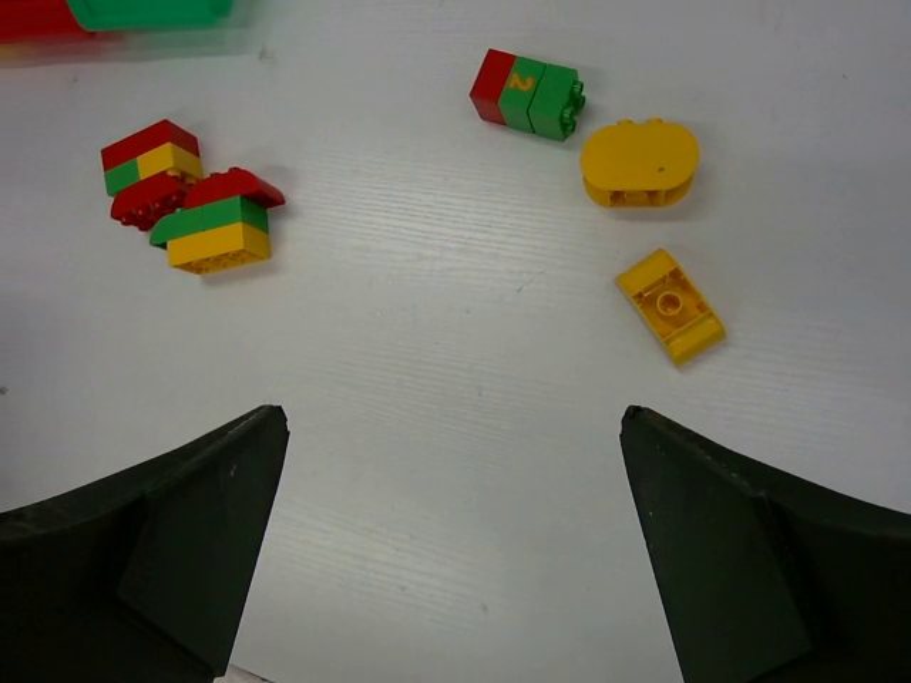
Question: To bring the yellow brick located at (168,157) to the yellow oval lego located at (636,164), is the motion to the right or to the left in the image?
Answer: right

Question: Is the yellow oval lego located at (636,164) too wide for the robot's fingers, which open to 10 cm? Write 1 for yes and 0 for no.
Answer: 0

